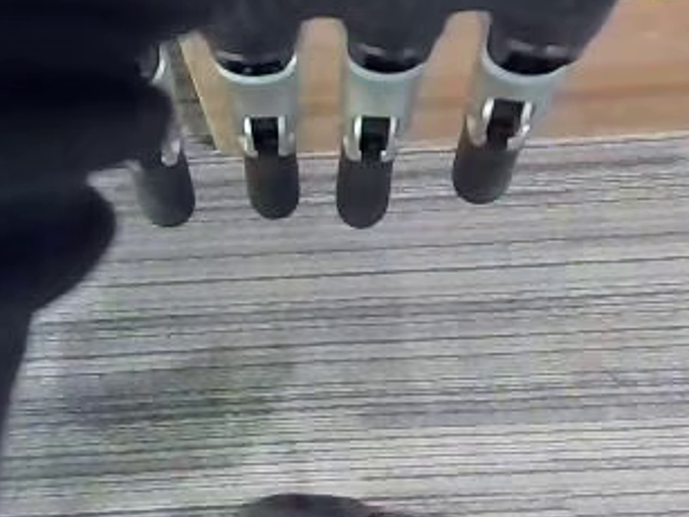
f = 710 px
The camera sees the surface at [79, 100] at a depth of 62 mm.
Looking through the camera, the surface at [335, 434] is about 550 mm away.
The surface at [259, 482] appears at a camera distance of 539 mm.
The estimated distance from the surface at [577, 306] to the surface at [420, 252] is 129 mm.
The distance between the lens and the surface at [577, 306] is 577 mm.
